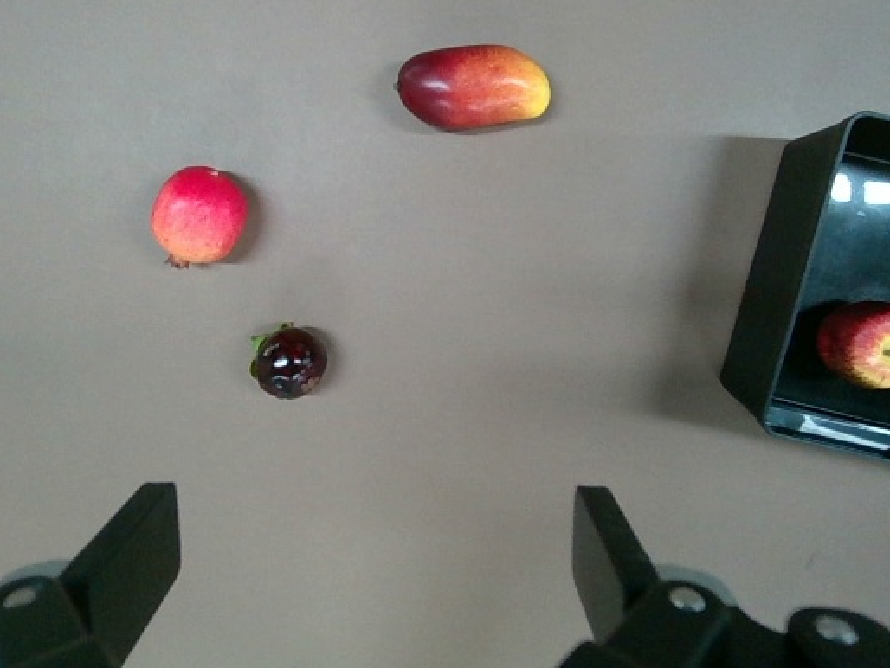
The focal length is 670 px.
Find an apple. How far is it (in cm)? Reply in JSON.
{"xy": [871, 341], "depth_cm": 51.2}
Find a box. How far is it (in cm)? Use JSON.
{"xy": [864, 224], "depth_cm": 57.1}
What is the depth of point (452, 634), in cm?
62.3
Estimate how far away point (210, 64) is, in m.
0.580
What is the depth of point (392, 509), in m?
0.613
